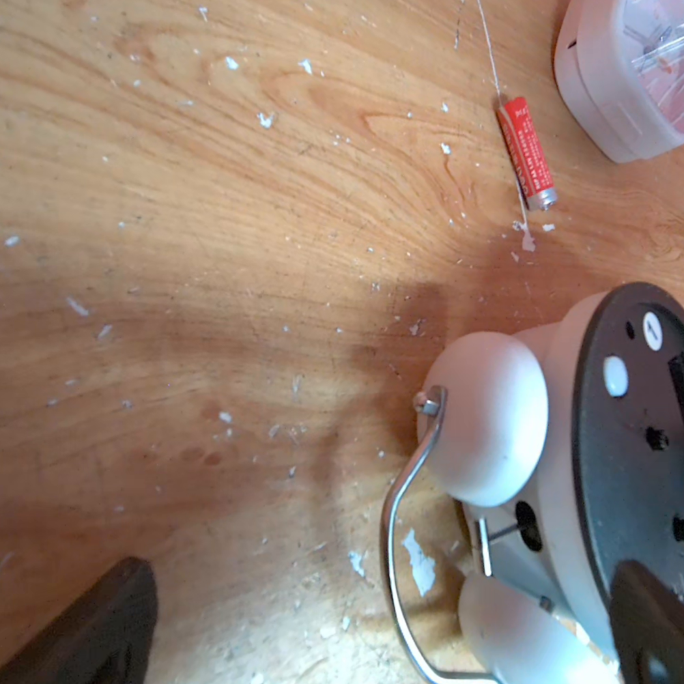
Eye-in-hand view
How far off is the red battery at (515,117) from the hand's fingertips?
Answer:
189 millimetres
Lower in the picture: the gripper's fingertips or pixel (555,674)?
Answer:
Pixel (555,674)
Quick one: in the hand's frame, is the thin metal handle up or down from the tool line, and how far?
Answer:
10 millimetres up
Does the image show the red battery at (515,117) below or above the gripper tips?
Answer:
Above
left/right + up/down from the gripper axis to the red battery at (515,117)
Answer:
56 millimetres right, 72 millimetres up
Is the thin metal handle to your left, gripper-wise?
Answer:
No
